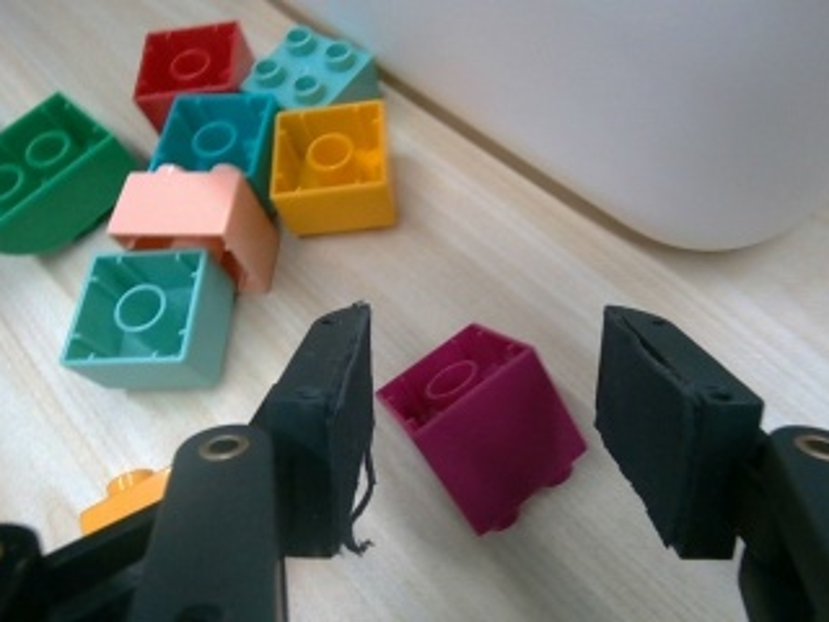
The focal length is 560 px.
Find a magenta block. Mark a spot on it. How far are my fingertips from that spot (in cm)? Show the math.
Where the fingertips would meet: pixel (481, 342), depth ≈ 11.2 cm
Magenta block: pixel (483, 418), depth ≈ 9.5 cm
Ahead = object depth − fingertip depth = 9.5 − 11.2 = -1.7 cm
Right of the fingertips ≈ -0.1 cm
Down from the fingertips ≈ 1.2 cm
Total distance = √(ahead² + right² + down²) = √((-1.7)² + (-0.1)² + 1.2²) = 2.1 cm
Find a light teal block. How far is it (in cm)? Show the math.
Location: (312, 66)
Edge pixels: (255, 67), (374, 67)
Span in pixels = 374 − 255 = 119 px
Physical span ≈ 3.7 cm
Depth = focal length × physical span / span in pixels = 560 × 3.7 / 119 = 17.4 cm
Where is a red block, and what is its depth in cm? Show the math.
Location: (193, 68)
Edge pixels: (136, 91), (241, 35)
Span in pixels = √((241 − 136)² + (91 − 35)²) = 119 px
Physical span ≈ 3.8 cm
Depth = focal length × physical span / span in pixels = 560 × 3.8 / 119 = 17.9 cm
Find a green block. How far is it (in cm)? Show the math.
Location: (32, 167)
Edge pixels: (2, 134), (77, 239)
Span in pixels = √((77 − 2)² + (239 − 134)²) = 129 px
Physical span ≈ 3.8 cm
Depth = focal length × physical span / span in pixels = 560 × 3.8 / 129 = 16.5 cm
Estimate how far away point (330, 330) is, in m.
0.091
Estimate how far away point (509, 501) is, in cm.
10.2
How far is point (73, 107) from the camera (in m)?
0.170
